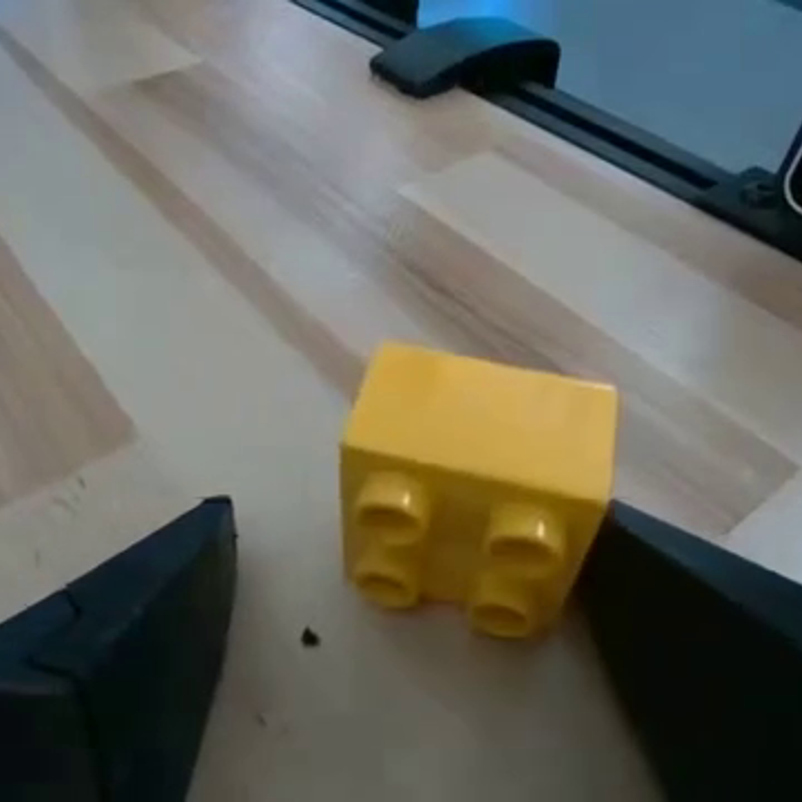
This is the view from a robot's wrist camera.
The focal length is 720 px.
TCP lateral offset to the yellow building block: Right: 5 mm.
